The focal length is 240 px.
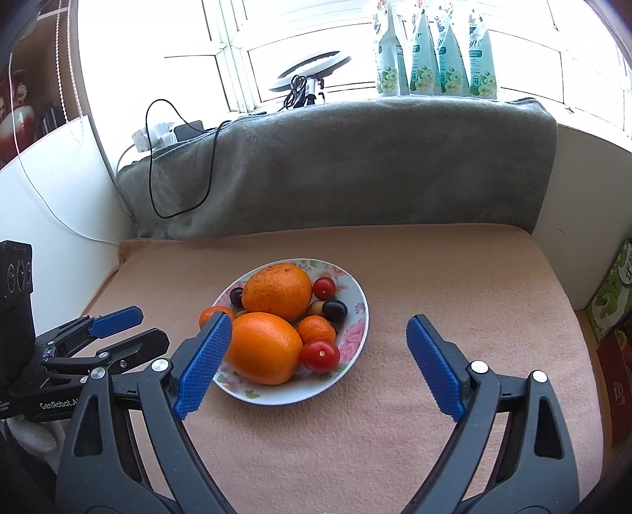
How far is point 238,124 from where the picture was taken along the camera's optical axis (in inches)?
11.89

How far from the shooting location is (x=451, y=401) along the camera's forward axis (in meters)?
0.06

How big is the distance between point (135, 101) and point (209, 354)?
2.370 feet

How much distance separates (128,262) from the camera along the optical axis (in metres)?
0.46

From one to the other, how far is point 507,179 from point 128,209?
29.59 inches

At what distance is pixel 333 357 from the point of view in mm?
178

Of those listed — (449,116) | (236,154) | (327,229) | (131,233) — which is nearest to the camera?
(449,116)

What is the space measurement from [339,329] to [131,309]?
0.20m

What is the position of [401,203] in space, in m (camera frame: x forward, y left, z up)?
(0.320, -0.116, 0.063)

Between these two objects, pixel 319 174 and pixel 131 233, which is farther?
pixel 131 233

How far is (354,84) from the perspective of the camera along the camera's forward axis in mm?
856

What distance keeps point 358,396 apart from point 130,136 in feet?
2.36

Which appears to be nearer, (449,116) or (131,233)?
(449,116)

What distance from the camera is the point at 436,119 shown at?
0.23 metres

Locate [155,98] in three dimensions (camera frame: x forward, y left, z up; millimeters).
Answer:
(497, 480, 448)

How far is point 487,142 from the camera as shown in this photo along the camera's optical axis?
0.744 feet

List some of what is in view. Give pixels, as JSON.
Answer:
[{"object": "green box", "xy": [612, 293]}, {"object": "ring light", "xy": [312, 67]}]

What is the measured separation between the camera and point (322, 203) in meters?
0.34
